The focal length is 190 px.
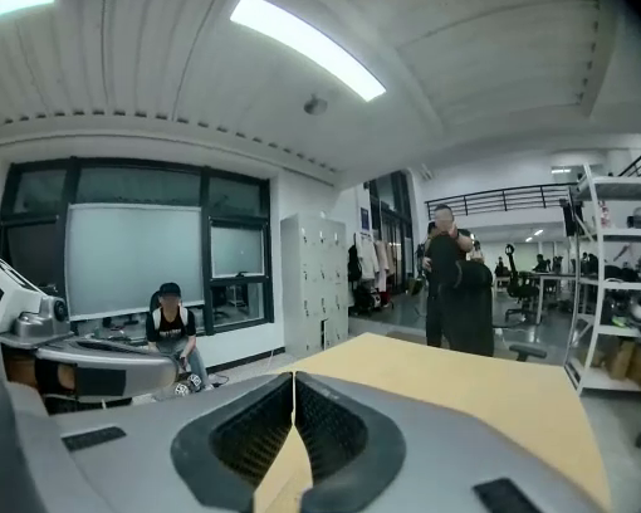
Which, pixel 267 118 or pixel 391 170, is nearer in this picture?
pixel 267 118

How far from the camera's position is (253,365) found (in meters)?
1.947

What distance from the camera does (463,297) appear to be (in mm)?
946

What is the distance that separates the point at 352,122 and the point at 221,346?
3.099m

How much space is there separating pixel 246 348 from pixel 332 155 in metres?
2.961

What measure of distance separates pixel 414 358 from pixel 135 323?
255.4 centimetres

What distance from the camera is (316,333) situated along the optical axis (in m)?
2.243

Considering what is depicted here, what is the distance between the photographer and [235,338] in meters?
2.113

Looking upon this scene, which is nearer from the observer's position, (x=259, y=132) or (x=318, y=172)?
(x=259, y=132)

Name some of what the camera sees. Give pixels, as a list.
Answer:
- table (484, 390)

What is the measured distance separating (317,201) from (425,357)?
2719 millimetres

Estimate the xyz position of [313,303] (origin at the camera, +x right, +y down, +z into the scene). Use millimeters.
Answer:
(-78, 569, 2247)

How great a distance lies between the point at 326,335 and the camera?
2.347 m

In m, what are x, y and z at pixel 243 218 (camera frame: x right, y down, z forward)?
(-1.030, -0.538, 2.433)

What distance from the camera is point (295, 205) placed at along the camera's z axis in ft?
8.909

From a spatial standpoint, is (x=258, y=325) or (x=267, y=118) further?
(x=258, y=325)

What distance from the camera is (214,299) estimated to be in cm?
213.3

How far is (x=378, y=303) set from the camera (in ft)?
11.331
